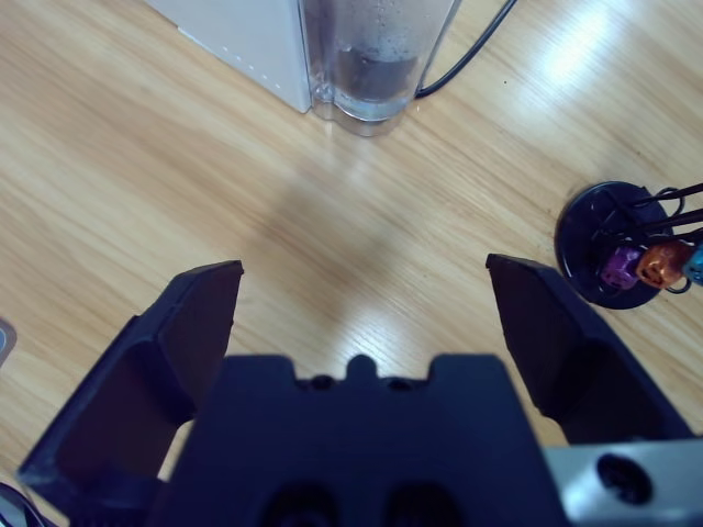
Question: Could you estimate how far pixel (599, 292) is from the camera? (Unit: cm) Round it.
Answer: Pixel (599, 292) sits about 28 centimetres away.

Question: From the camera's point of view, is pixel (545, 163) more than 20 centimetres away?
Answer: yes

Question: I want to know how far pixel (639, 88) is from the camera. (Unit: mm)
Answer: Close to 294 millimetres.

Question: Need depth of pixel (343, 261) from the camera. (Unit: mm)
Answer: Its depth is about 267 millimetres.

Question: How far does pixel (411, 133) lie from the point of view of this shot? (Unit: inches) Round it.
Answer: Depth: 11 inches.

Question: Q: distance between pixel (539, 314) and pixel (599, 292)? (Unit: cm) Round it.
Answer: Estimated: 24 centimetres.

